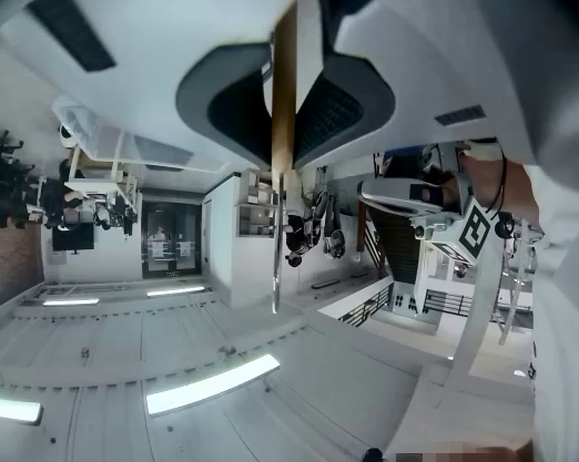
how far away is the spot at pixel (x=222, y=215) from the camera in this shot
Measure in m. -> 3.53m
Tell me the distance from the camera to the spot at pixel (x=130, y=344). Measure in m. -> 1.47m
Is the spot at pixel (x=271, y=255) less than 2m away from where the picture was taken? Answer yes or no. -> No
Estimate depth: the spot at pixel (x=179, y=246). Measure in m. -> 4.61m
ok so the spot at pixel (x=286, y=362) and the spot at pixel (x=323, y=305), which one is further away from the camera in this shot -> The spot at pixel (x=323, y=305)
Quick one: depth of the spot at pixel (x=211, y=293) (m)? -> 3.54m
